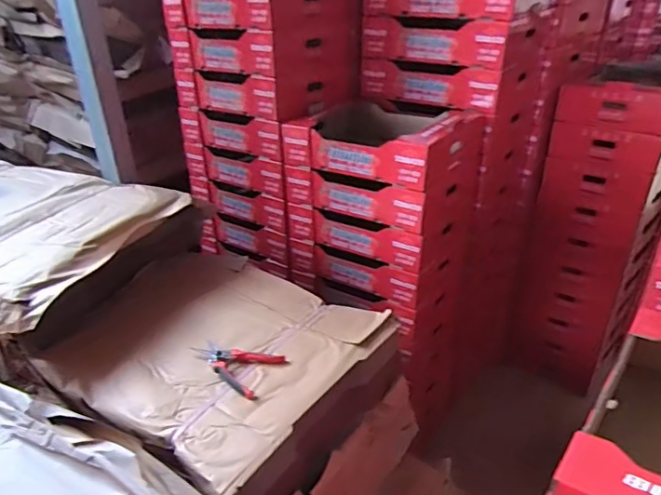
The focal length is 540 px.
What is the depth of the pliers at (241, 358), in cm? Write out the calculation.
Edges: (193, 349), (288, 362)
Actual size parallel to the image plane ≈ 18.1 cm
Apparent size = √((288 − 193)² + (362 − 349)²) = 96 px
Depth = focal length × actual size ÷ apparent size = 540 × 18.1 ÷ 96 = 101.8 cm
